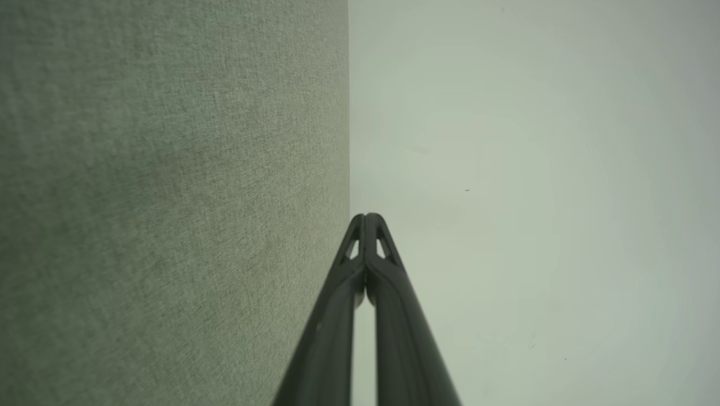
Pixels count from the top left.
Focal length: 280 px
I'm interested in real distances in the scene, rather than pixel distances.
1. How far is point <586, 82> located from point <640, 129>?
0.108 metres
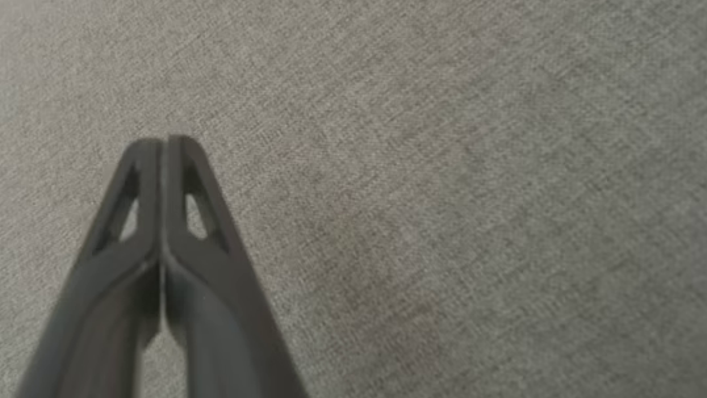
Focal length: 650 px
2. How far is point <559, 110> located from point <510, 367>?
0.053 metres
